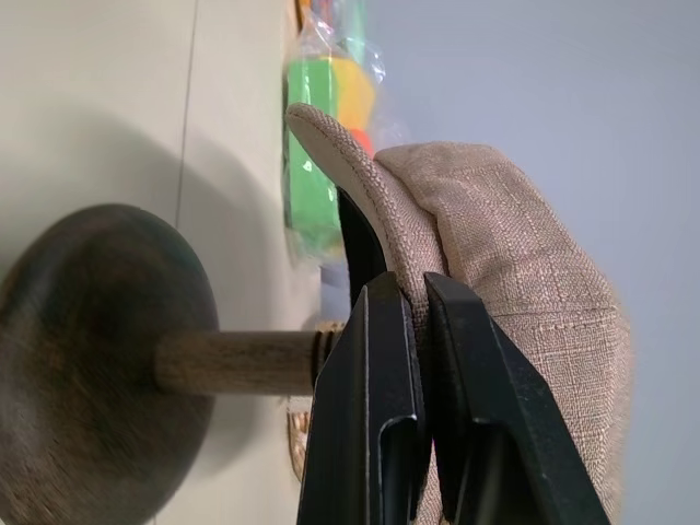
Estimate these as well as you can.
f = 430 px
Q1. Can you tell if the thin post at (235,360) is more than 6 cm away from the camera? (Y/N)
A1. Y

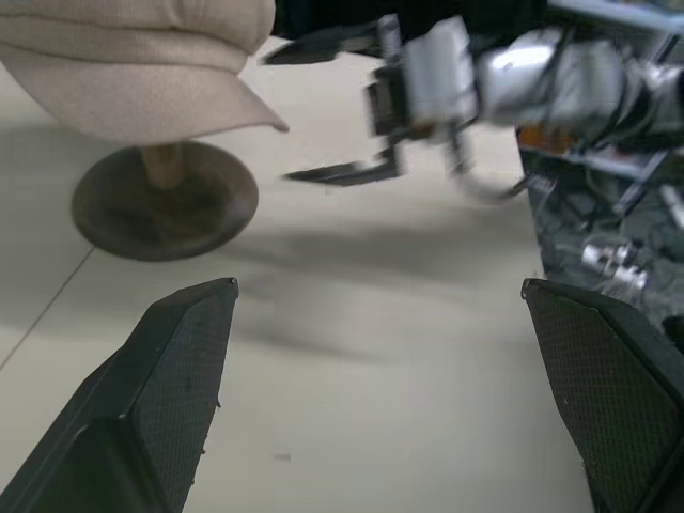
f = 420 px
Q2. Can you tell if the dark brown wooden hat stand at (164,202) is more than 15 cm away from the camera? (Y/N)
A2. Y

